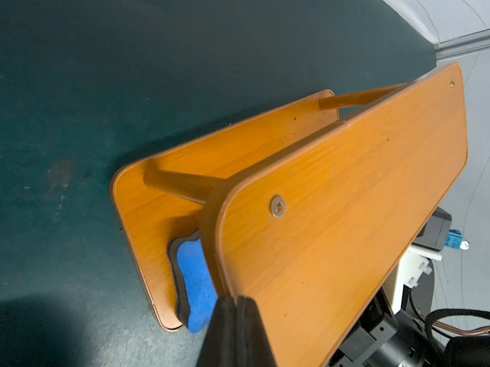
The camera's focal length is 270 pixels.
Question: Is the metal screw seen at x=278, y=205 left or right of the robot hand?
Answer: right

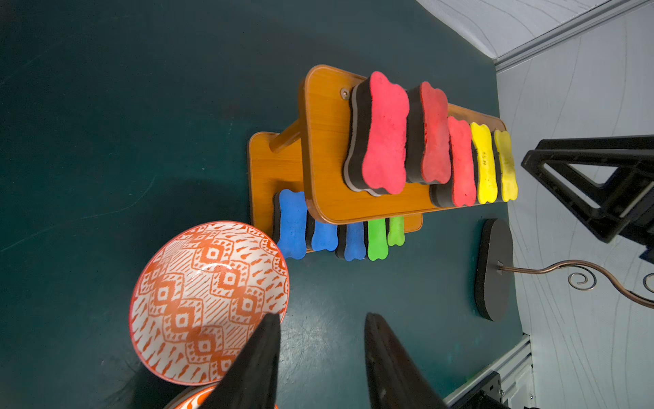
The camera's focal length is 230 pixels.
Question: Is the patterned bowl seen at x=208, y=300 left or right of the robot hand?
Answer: left

